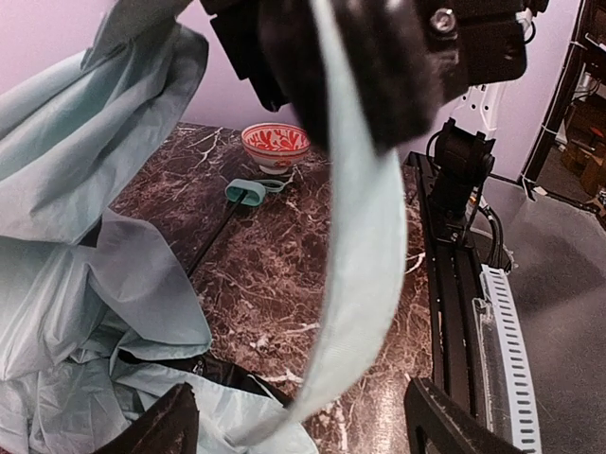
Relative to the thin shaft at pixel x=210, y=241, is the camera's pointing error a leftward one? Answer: no
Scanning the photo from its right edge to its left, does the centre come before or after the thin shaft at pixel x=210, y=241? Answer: before
